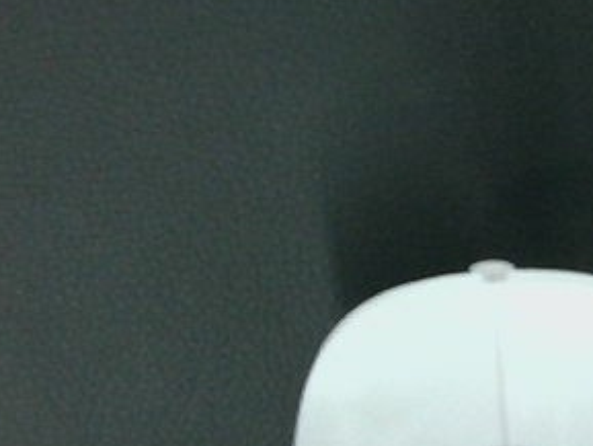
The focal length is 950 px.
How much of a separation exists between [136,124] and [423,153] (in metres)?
0.05

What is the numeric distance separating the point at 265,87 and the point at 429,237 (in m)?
0.04

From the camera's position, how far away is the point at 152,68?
158 millimetres

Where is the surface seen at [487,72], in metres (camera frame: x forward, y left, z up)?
(0.150, -0.030, 0.024)

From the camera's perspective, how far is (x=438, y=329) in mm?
125

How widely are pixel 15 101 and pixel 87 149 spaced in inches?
0.54

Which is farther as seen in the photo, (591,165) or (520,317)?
(591,165)

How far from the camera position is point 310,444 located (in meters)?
0.13

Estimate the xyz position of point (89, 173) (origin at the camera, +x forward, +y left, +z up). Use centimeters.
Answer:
(16.4, 3.4, 0.8)

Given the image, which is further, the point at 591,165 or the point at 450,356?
the point at 591,165

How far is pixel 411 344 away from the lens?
12.5 cm

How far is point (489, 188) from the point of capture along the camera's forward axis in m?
0.15

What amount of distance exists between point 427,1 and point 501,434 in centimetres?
6.8

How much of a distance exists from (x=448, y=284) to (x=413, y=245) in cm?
3.1

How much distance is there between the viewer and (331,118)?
0.510ft

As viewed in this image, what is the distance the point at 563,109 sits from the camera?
5.87 inches

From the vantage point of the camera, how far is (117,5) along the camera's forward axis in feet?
0.52

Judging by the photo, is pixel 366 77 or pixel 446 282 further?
pixel 366 77

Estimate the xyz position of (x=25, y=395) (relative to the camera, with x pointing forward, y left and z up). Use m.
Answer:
(0.175, 0.047, -0.030)

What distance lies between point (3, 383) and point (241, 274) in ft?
0.15

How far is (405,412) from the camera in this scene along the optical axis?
12.5 centimetres
